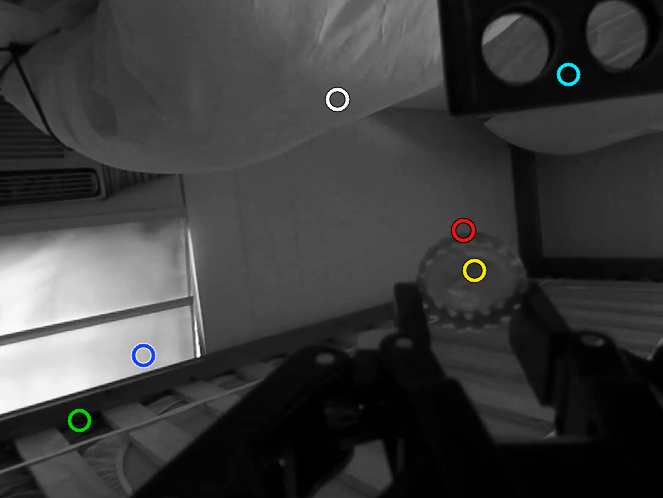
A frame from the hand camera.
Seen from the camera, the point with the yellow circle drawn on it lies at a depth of 16 centimetres.
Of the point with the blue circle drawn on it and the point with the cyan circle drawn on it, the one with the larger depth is the point with the blue circle drawn on it.
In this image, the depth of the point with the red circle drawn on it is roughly 196 centimetres.
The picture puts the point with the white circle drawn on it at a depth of 53 centimetres.
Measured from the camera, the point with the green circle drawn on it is 113 centimetres away.
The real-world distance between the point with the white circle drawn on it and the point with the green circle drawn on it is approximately 92 centimetres.
